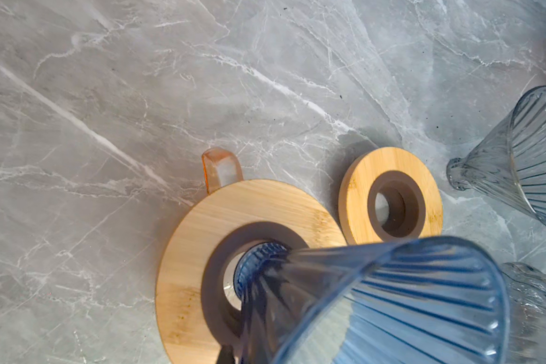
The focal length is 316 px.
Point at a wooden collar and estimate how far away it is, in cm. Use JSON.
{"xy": [194, 249], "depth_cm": 14.3}
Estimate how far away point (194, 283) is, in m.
0.142
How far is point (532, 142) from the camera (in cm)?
28.9
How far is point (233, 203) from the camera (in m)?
0.150
